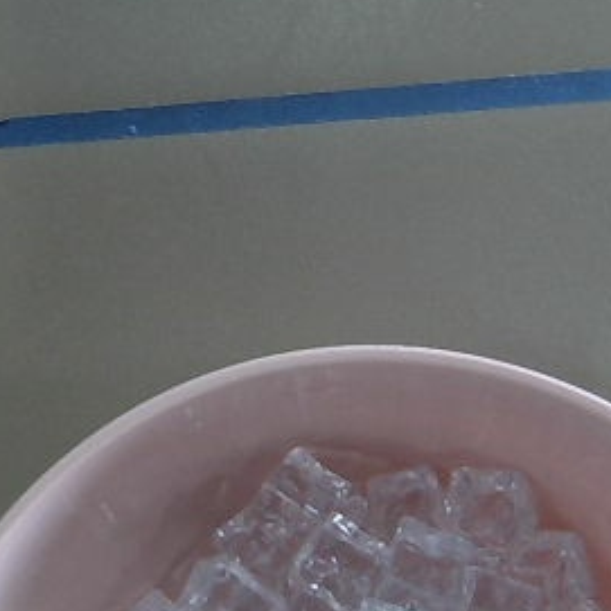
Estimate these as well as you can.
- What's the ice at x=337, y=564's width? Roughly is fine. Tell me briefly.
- Roughly 20 mm.
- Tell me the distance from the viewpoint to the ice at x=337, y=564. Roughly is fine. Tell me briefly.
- 268 mm.
